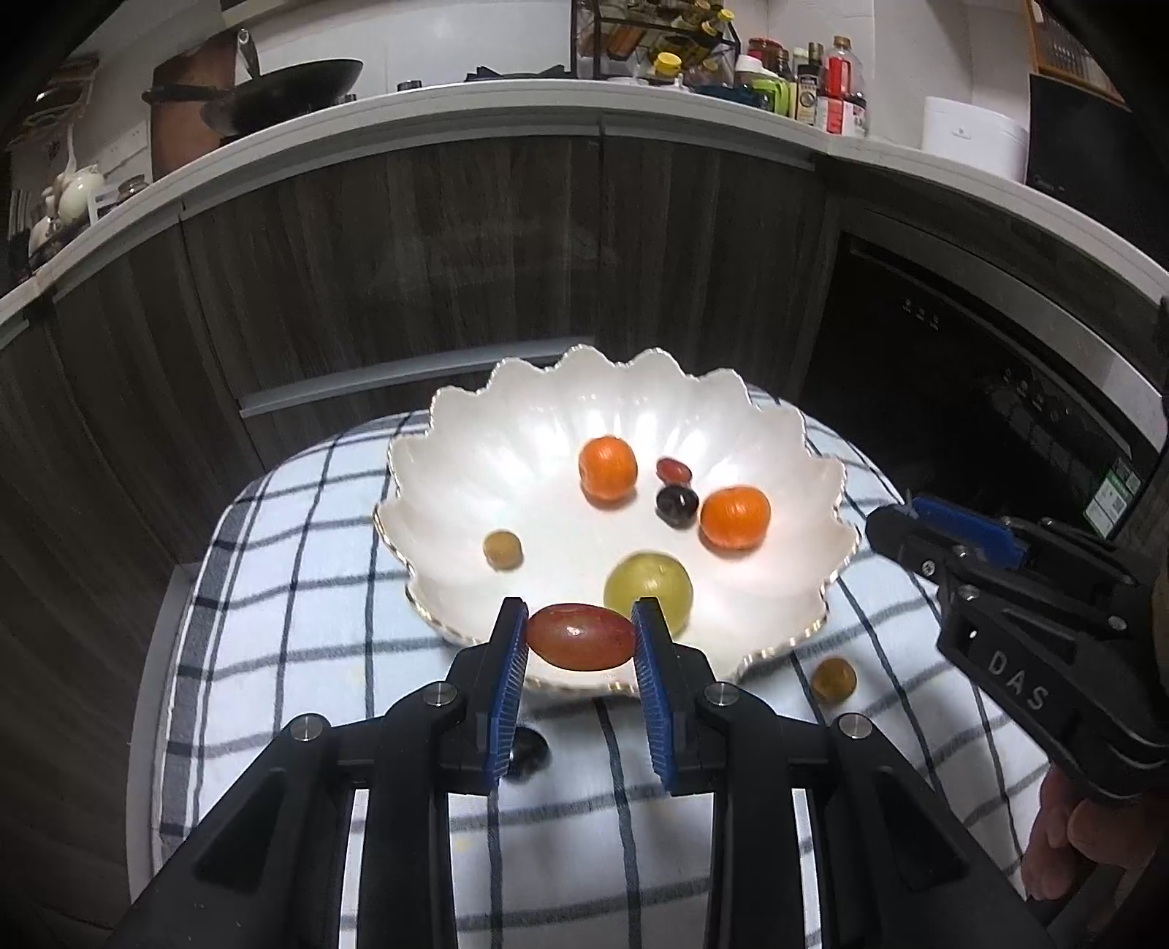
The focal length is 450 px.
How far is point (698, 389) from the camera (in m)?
0.344
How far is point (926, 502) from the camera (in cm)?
14.1
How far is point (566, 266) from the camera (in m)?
0.564
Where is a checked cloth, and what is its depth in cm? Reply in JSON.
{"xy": [298, 617], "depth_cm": 23.9}
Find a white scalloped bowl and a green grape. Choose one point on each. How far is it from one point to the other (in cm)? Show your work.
White scalloped bowl: pixel (493, 463), depth ≈ 32.6 cm
Green grape: pixel (643, 574), depth ≈ 21.9 cm
Offset in the image plane ≈ 11.4 cm
Depth offset = 32.6 - 21.9 = 10.7 cm
Total distance = √(offset in the image plane² + depth offset²) = √(11.4² + 10.7²) = 15.6 cm
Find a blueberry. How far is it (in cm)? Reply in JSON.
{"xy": [676, 498], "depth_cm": 29.0}
